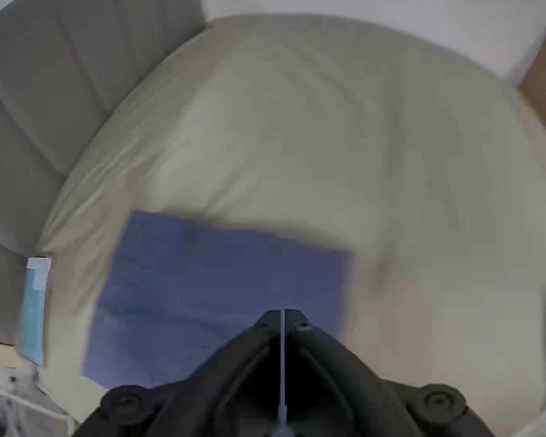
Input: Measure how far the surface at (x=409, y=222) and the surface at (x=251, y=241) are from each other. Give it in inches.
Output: Straight line: 7.3 inches.
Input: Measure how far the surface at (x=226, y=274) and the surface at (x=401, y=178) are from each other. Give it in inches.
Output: Straight line: 9.6 inches.
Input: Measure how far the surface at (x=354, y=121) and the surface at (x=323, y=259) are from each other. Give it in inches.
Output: Straight line: 8.7 inches.
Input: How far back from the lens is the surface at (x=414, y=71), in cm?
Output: I'd estimate 40.3 centimeters.
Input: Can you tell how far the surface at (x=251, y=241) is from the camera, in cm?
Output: I'd say 23.1 centimeters.
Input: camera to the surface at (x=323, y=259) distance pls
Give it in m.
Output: Maybe 0.220 meters.
